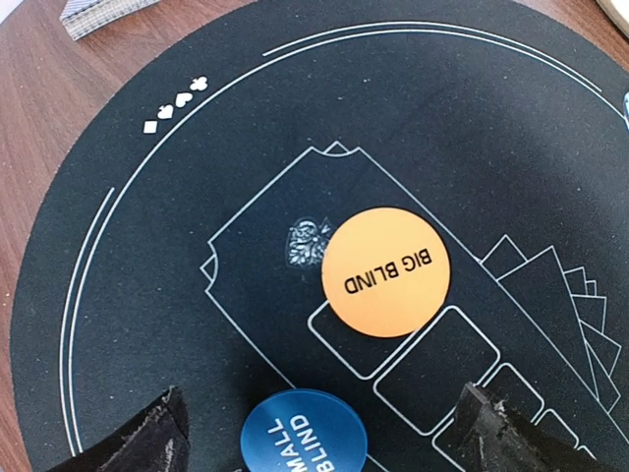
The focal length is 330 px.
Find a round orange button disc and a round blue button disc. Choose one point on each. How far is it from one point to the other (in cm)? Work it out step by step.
Round orange button disc: pixel (387, 260), depth ≈ 12.2 cm
Round blue button disc: pixel (302, 430), depth ≈ 11.0 cm
Offset in the image plane ≈ 7.1 cm
Depth offset = 12.2 - 11.0 = 1.2 cm
Straight-line distance = sqrt(offset in the image plane^2 + depth offset^2) = sqrt(7.1^2 + 1.2^2) = 7.2 cm
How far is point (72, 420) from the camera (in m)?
0.115
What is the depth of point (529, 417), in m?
0.109
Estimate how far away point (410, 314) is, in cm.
11.8
